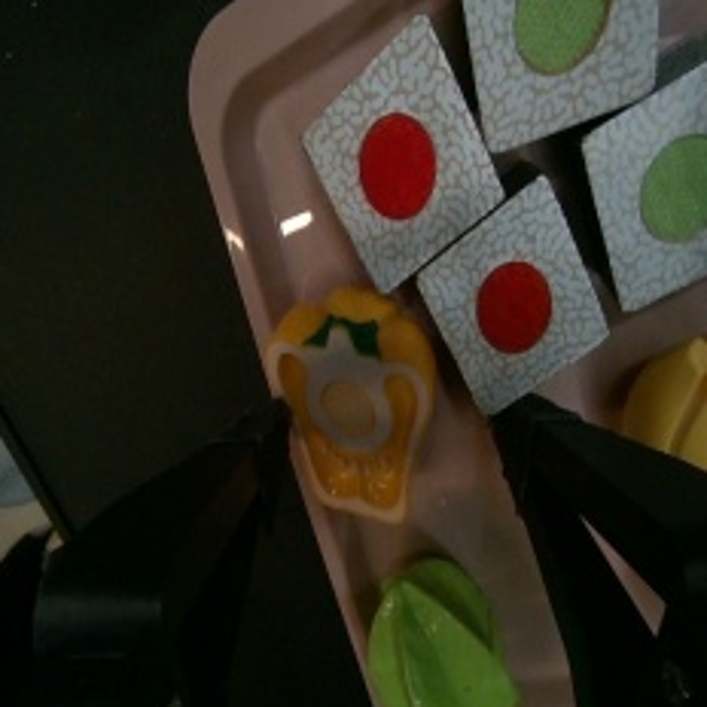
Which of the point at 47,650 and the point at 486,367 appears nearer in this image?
the point at 47,650

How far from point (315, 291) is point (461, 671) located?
102 millimetres

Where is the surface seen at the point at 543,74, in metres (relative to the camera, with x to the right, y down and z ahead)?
(0.042, -0.046, 0.104)

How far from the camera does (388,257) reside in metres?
0.13

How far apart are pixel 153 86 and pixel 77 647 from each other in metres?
0.12

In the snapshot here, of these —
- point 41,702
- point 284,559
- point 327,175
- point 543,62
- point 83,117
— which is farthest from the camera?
point 284,559

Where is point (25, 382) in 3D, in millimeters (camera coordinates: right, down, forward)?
(-128, 9, 190)

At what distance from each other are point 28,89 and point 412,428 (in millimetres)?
145

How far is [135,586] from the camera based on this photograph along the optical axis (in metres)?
0.07

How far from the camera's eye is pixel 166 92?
0.15 meters

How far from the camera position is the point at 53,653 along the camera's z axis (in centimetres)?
7.1

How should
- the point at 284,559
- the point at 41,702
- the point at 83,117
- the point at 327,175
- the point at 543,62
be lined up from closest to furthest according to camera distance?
the point at 41,702
the point at 543,62
the point at 327,175
the point at 83,117
the point at 284,559

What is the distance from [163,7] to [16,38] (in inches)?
1.96

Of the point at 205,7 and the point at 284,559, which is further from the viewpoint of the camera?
the point at 284,559

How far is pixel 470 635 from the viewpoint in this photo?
146 millimetres

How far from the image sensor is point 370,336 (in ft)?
0.43

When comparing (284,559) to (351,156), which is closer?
(351,156)

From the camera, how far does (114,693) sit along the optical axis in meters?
0.07

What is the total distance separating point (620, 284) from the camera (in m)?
0.12

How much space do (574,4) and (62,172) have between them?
0.16 metres

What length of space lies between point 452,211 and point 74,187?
12.6 centimetres

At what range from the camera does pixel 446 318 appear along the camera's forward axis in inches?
5.01

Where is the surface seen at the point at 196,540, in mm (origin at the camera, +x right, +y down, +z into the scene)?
(-26, 24, 81)
